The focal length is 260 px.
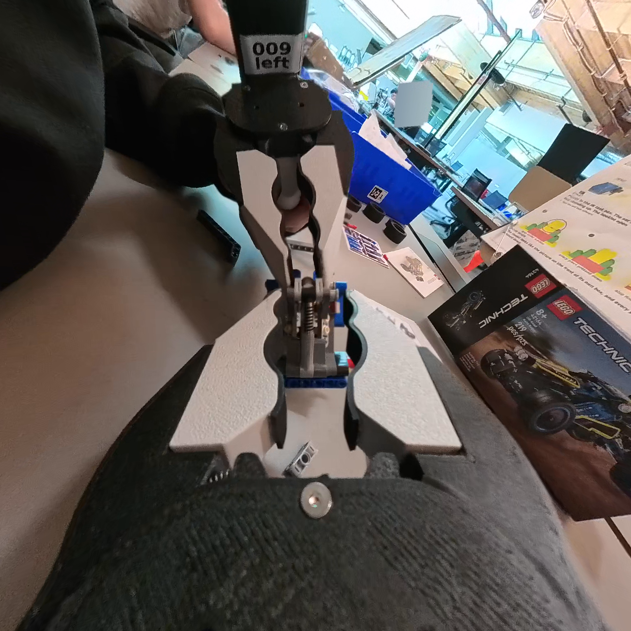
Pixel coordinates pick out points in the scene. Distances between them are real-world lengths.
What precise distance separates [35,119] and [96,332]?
105mm

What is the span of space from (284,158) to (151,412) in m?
0.19

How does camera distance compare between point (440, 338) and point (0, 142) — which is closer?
point (0, 142)

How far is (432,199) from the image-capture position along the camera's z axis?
62.6cm

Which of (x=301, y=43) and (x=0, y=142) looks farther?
(x=301, y=43)

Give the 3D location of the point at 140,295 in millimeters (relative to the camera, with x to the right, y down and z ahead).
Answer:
(-116, -13, 175)

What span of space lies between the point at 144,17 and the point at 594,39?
6610mm

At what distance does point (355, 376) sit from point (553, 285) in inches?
12.24

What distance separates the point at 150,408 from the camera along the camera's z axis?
0.232 ft

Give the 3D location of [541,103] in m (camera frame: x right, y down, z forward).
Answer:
(4.217, -3.953, 4.933)

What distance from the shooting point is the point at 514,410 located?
11.80 inches

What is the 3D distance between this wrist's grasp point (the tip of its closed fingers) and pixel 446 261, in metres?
0.63

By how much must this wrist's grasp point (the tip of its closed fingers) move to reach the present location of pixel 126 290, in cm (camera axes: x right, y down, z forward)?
(-12.3, -0.2, 2.0)

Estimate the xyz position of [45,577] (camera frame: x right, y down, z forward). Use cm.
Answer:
(-9.3, 9.1, 9.1)

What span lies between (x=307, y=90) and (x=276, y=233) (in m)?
0.11

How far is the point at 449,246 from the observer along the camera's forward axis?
2.46 m

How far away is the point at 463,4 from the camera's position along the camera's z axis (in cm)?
447.0

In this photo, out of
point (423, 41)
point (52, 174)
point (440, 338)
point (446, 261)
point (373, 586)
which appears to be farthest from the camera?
point (423, 41)

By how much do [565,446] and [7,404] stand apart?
42.3cm

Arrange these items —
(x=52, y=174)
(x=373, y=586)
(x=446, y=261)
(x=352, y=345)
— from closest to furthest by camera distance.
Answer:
(x=373, y=586), (x=352, y=345), (x=52, y=174), (x=446, y=261)

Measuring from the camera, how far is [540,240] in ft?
1.41

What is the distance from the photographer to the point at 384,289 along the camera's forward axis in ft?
1.25

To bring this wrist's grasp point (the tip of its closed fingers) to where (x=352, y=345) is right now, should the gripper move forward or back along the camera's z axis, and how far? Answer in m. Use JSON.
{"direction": "back", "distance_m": 0.047}

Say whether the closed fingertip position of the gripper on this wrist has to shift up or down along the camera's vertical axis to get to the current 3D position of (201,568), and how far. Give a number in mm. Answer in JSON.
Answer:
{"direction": "down", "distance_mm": 54}

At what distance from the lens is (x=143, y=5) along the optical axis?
828mm

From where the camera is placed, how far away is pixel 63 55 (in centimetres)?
13.9

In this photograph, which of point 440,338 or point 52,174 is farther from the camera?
point 440,338
